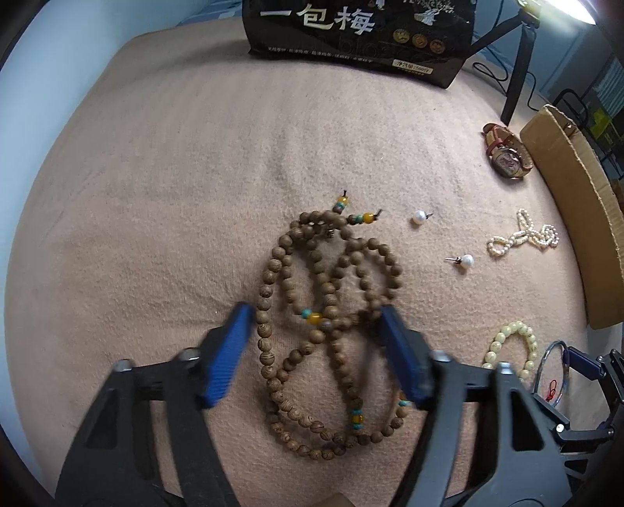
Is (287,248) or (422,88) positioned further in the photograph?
(422,88)

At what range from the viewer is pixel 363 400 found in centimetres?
10.0

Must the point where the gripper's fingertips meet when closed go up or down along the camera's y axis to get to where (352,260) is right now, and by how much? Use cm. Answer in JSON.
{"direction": "up", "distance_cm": 2.8}

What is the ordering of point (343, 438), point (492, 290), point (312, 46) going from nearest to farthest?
point (343, 438)
point (492, 290)
point (312, 46)

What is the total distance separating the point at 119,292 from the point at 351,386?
0.461 feet

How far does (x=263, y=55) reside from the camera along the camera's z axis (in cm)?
19.4

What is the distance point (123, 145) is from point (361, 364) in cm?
23.8

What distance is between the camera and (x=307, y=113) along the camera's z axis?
16.2 centimetres

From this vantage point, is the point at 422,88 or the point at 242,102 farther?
the point at 422,88

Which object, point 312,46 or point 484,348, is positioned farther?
point 312,46

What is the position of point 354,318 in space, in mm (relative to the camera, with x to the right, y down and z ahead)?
(20, 35, 112)

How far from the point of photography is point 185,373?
0.06 meters

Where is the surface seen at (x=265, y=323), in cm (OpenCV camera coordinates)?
(-2.2, 3.5, 10.4)

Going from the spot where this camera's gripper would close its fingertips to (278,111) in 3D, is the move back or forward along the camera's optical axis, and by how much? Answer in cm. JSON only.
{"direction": "forward", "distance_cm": 3.0}

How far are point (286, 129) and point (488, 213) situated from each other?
161 mm

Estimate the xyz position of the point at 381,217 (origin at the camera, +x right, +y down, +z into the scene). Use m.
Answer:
(0.040, -0.017, 0.135)

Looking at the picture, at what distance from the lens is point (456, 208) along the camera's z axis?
142 mm

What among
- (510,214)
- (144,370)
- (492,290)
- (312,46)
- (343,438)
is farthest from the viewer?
(312,46)

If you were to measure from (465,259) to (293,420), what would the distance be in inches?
5.11

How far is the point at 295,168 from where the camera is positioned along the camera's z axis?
0.467 feet

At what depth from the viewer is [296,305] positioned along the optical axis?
111 millimetres

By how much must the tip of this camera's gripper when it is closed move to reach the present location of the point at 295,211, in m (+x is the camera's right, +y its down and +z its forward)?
(-0.009, -0.054, 0.002)

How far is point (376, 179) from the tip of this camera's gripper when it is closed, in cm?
8.8

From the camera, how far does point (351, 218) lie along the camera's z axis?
124 millimetres

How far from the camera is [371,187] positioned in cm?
14.2

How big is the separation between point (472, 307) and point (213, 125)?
0.707 ft

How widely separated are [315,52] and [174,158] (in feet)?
0.57
